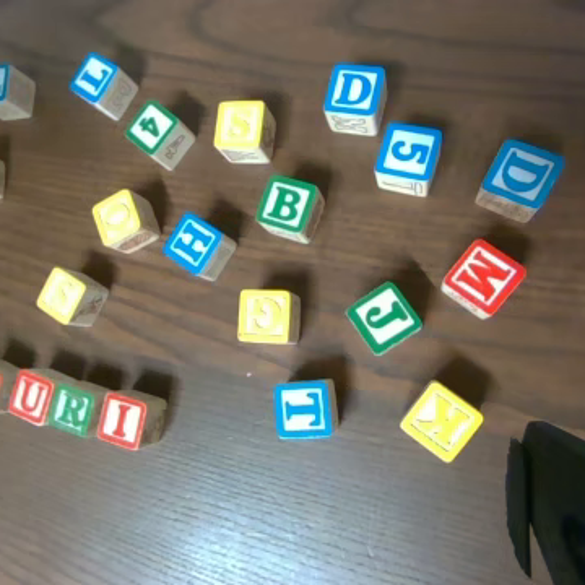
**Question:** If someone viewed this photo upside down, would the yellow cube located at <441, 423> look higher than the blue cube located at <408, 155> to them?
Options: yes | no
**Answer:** yes

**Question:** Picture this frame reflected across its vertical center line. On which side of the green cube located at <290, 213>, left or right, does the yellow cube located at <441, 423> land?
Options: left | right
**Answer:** left

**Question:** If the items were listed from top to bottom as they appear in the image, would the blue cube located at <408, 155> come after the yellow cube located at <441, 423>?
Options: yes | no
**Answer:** no

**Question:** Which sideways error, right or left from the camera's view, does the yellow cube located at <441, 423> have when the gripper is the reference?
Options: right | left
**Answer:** right

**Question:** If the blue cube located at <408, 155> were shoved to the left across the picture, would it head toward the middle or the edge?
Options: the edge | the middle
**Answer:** the middle

